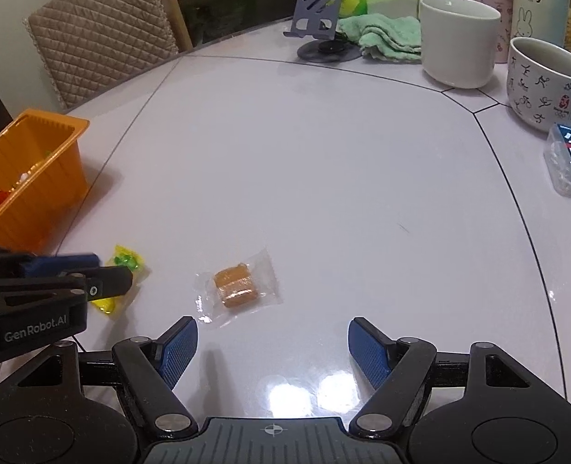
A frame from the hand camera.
- Quick one: the spot at pixel (256, 263) or the white mug at (458, 43), which is farther out from the camera?
- the white mug at (458, 43)
- What's the z-distance of the green cloth at (384, 36) from the camera? I need it in millimetres. A rough figure will do.
- 336 mm
- What distance is the grey phone stand at (318, 13) from the camera at? I need it in millimetres. A rough figure will do.
- 340 mm
